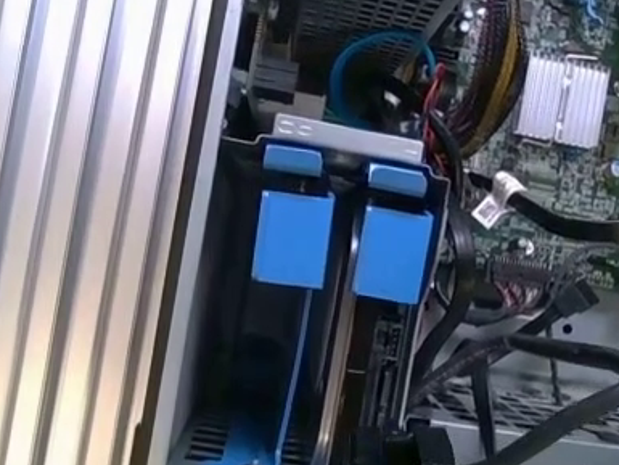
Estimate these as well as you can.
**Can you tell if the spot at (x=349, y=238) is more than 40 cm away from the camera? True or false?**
false

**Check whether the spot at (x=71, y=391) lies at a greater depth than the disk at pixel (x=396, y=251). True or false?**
true

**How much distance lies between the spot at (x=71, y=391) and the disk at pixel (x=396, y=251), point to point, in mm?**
219 mm

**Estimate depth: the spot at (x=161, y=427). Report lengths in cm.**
16.8 cm

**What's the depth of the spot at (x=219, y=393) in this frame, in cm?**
31.1 cm

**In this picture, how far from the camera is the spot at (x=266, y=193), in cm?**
18.1 cm

